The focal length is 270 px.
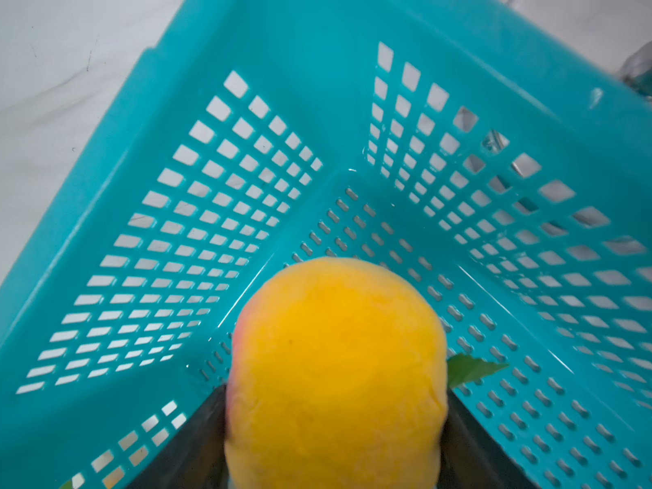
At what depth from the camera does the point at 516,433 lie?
152 millimetres

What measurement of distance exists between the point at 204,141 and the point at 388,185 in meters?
0.097

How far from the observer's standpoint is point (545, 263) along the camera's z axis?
111 millimetres

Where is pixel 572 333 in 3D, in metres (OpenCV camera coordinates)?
(0.122, 0.041, 0.132)

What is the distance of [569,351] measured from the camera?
142 mm

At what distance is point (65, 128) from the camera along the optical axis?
247mm

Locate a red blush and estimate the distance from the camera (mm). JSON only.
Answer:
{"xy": [243, 333], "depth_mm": 80}

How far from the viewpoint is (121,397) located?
0.170 metres

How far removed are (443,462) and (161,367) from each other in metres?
0.183

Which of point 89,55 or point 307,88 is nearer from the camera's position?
point 307,88

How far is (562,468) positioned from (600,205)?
153 mm

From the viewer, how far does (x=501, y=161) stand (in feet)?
0.284

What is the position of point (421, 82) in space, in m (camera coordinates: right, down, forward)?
(0.031, -0.048, 0.086)

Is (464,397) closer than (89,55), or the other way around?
(464,397)

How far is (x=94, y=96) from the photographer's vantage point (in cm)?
24.0

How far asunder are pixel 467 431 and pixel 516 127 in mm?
78

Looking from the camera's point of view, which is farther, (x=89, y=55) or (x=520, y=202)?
(x=89, y=55)

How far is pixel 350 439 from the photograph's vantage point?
0.220 ft
